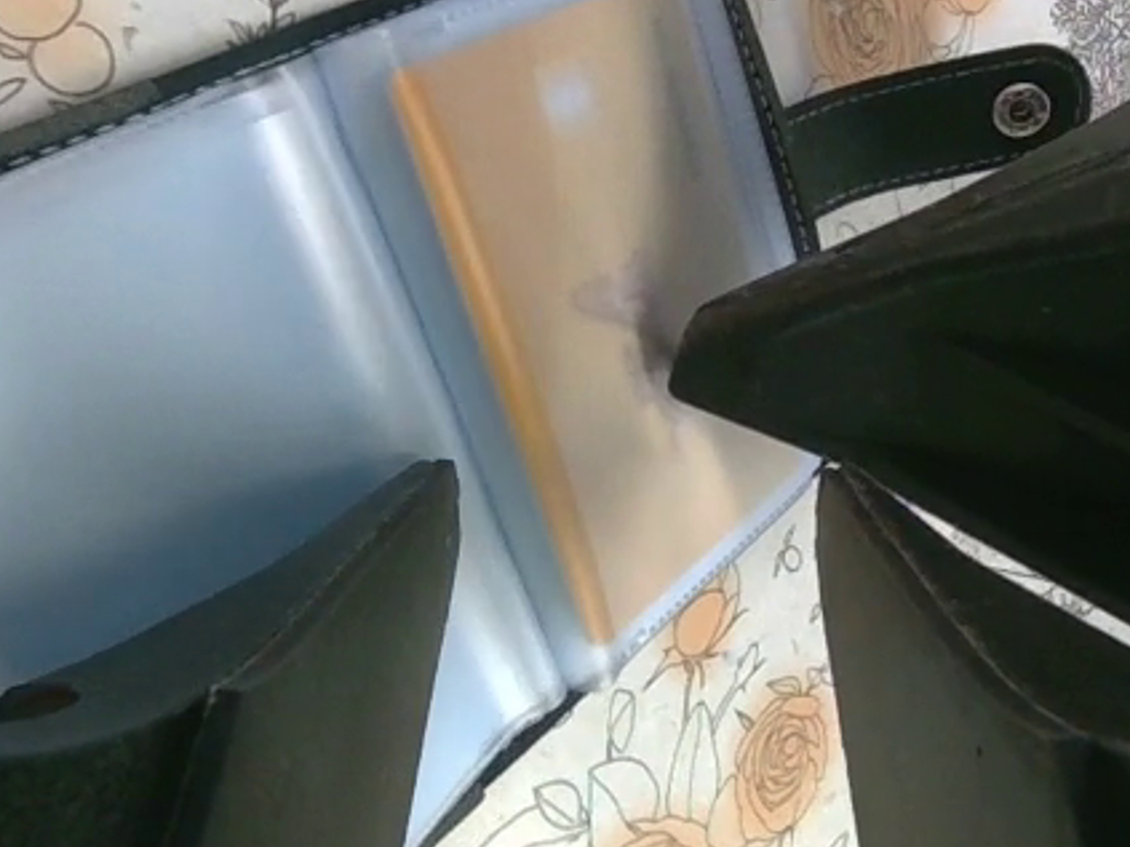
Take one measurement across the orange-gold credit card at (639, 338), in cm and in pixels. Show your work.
True size ~ 9.0 cm
Endpoints: (526, 21), (713, 545)
Size in pixels = sqrt((713 - 526)**2 + (545 - 21)**2) = 556 px
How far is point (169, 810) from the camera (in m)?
0.06
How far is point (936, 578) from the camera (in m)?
0.10
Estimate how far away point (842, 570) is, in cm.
13.4
